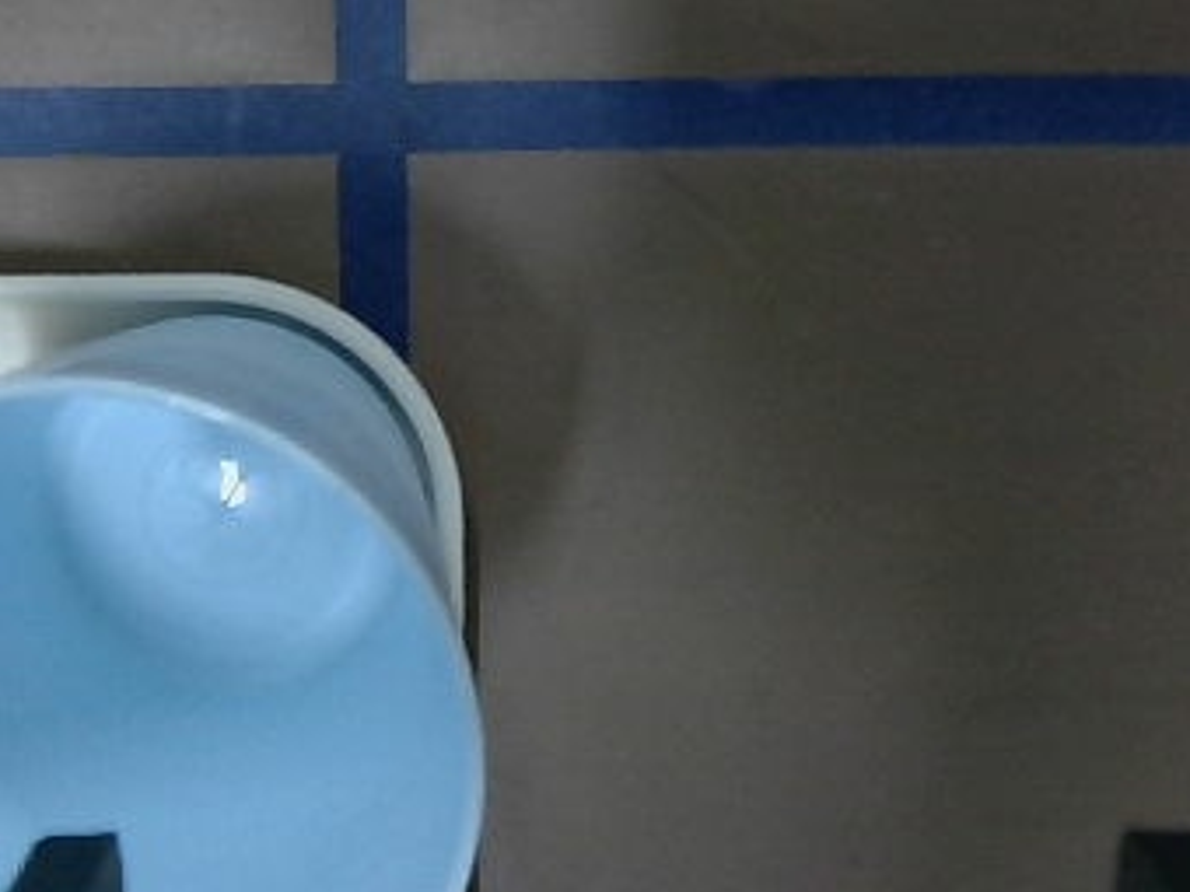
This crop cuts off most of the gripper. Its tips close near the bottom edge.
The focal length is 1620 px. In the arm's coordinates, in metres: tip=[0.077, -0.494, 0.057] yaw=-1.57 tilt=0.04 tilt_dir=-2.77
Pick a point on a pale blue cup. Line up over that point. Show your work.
Pale blue cup: at (117, 589)
Going straight down, the gripper lands at: (589, 586)
Offset right in the picture ≈ -0.068 m
Offset up in the picture ≈ 0.003 m
Picture right, in the arm's axes = (cos(yaw), sin(yaw)) = (cos(-1.57), sin(-1.57)) = (0.001, -1.000)
Picture up, in the arm's axes = (-sin(yaw), cos(yaw)) = (1.000, 0.001)
Move = offset right · picture right + offset up · picture up = -0.068 · (0.001, -1.000) + 0.003 · (1.000, 0.001) = (0.003, 0.068) m
Target = tip + move = (0.077, -0.494) + (0.003, 0.068) = (0.080, -0.426) m
Length of the move = √(0.003² + 0.068²) = 0.068 m
Lined up before the move (within 0.02 m)? 0.068 ≥ 0.02, so no
